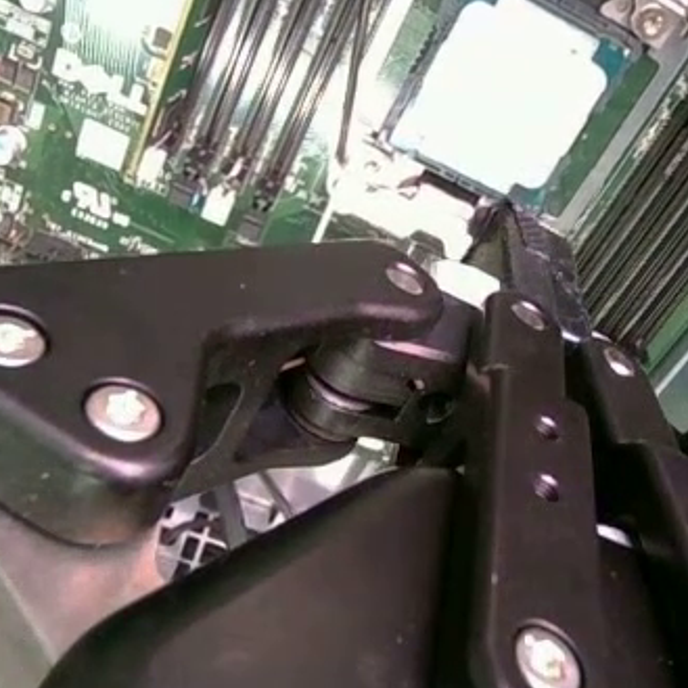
Prompt: Could you tell me whether the cpu would fit into a gap 8 centimetres wide? (Y/N)
Response: Y

Prompt: Could you tell me how far apart the green motherboard located at (105, 24) and the cpu located at (511, 88) really are? Reply in plain English.
Response: As the crow flies, the green motherboard to the cpu is 11 centimetres.

Prompt: Quick one: depth of the green motherboard? Reply in plain English.
Response: The distance between the camera and the green motherboard comes out to 22 centimetres.

Prompt: How far is the cpu from me, looking through this camera? Reply in plain English.
Response: Along the camera's viewing axis, the cpu is 22 centimetres out.

